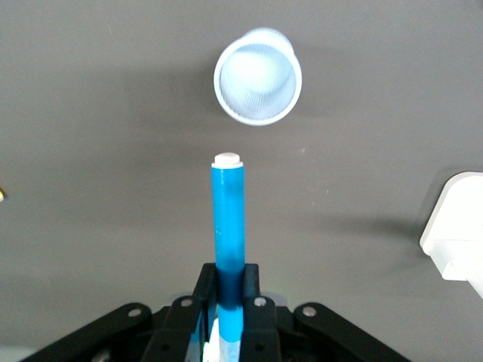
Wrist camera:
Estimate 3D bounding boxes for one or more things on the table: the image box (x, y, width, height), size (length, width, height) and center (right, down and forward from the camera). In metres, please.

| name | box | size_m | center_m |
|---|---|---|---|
| white plastic object | [214, 28, 88, 98] | [0.087, 0.086, 0.103] | [0.021, -0.125, 0.338] |

